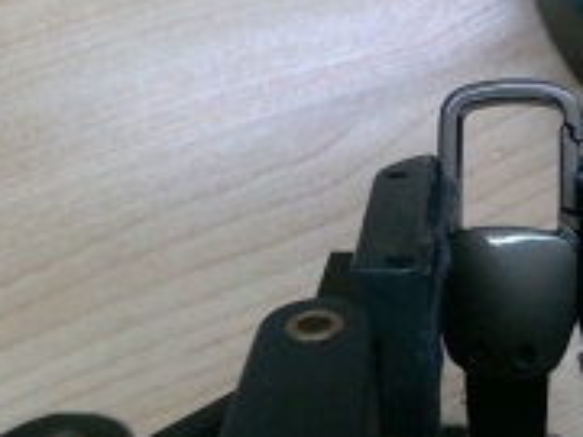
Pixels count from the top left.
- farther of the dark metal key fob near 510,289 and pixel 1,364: Pixel 1,364.
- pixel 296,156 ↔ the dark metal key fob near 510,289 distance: 11.3 centimeters.
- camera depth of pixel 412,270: 7.5 centimeters.
